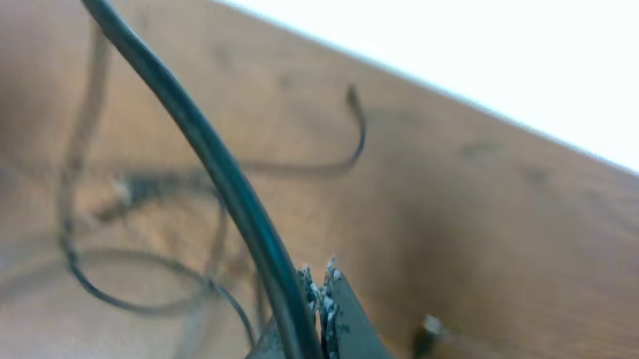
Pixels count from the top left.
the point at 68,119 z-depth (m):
0.40
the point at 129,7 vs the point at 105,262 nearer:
point at 105,262
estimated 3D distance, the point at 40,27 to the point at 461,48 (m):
0.53
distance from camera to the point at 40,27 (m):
0.46
